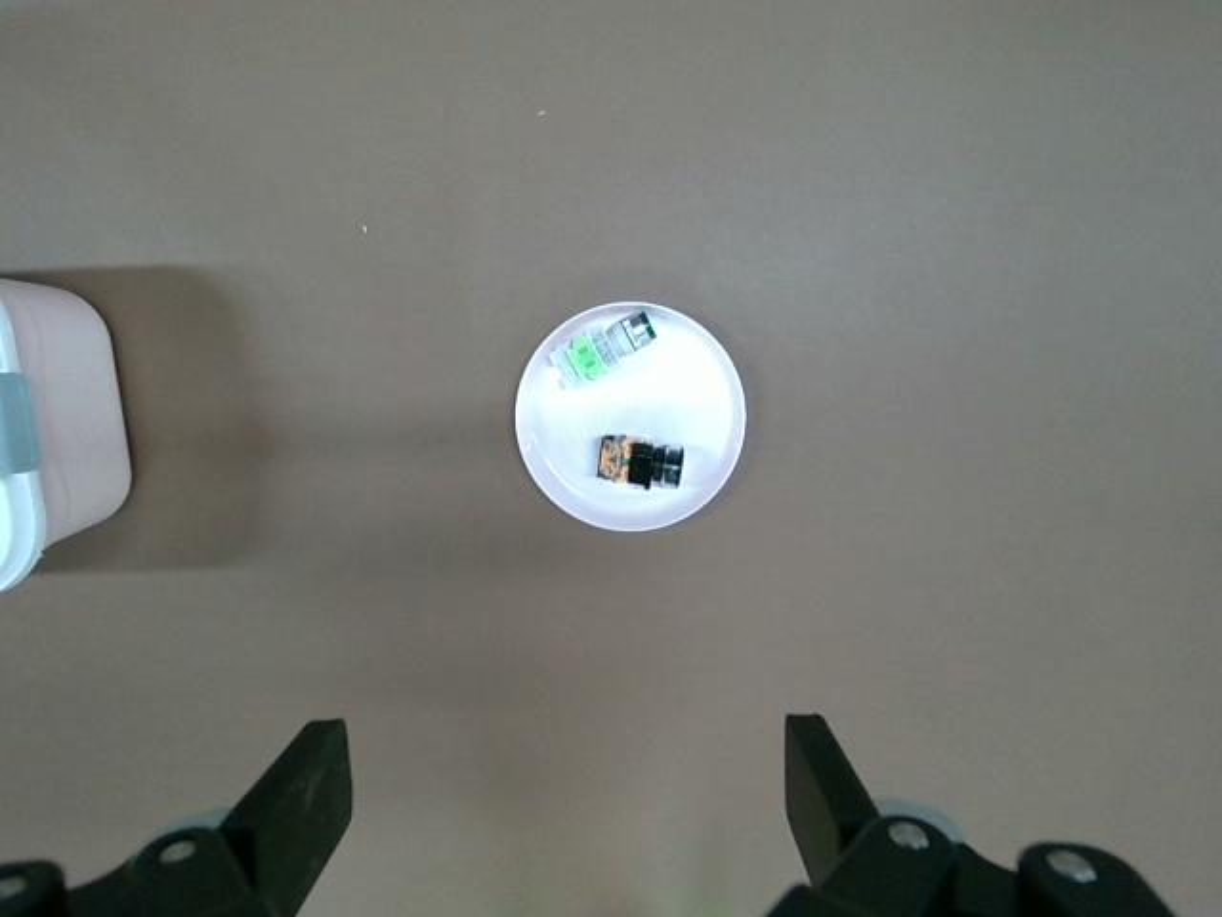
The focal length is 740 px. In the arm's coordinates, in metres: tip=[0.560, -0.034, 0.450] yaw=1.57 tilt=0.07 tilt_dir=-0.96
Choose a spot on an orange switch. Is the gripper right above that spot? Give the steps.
Orange switch: at (638, 461)
Going straight down, the gripper lands at: (629, 449)
Gap right in the picture ≈ 0.008 m
Gap up in the picture ≈ -0.010 m
Picture right, in the arm's axes = (cos(yaw), sin(yaw)) = (cos(1.57), sin(1.57)) = (0.001, 1.000)
Picture up, in the arm's axes = (-sin(yaw), cos(yaw)) = (-1.000, 0.001)
Move = gap right × picture right + gap up × picture up = 0.008 × (0.001, 1.000) + (-0.010) × (-1.000, 0.001) = (0.010, 0.008) m
Target = tip + move = (0.560, -0.034) + (0.010, 0.008) = (0.570, -0.026) m
Length of the move = √(0.010² + 0.008²) = 0.013 m
Lined up (within 0.02 m)? 0.013 < 0.02, so yes
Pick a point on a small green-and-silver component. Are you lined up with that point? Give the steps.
Small green-and-silver component: at (606, 348)
Going straight down, the gripper lands at: (629, 449)
Gap right in the picture ≈ -0.016 m
Gap up in the picture ≈ 0.081 m
Picture right, in the arm's axes = (cos(yaw), sin(yaw)) = (cos(1.57), sin(1.57)) = (0.001, 1.000)
Picture up, in the arm's axes = (-sin(yaw), cos(yaw)) = (-1.000, 0.001)
Move = gap right × picture right + gap up × picture up = -0.016 × (0.001, 1.000) + 0.081 × (-1.000, 0.001) = (-0.081, -0.016) m
Target = tip + move = (0.560, -0.034) + (-0.081, -0.016) = (0.479, -0.050) m
Length of the move = √((-0.081)² + (-0.016)²) = 0.083 m
Lined up (within 0.02 m)? 0.083 ≥ 0.02, so no
